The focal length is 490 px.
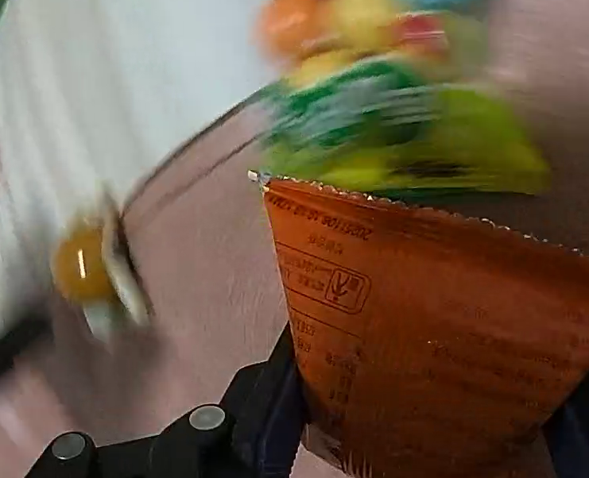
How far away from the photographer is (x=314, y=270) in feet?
0.25

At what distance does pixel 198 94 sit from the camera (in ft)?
0.59

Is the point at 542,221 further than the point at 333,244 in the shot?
Yes

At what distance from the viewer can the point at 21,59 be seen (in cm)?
27.2

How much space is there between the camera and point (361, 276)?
74 mm

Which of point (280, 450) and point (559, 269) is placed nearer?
point (559, 269)

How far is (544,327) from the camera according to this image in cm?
6.4

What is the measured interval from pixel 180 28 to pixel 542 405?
0.18 metres

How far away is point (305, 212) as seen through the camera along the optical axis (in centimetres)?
7.3

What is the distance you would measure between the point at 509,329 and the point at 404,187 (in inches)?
2.31

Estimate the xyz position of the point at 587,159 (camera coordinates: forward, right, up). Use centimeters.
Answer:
(10.2, 7.0, 1.9)

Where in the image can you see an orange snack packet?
[441,318]

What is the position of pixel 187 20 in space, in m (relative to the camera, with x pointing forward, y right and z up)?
(0.181, -0.047, 0.085)

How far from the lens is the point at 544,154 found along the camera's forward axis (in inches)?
4.23

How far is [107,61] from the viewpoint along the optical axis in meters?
0.21

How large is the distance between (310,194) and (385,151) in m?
0.05

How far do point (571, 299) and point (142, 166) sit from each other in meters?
0.18

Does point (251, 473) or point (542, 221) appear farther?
point (542, 221)
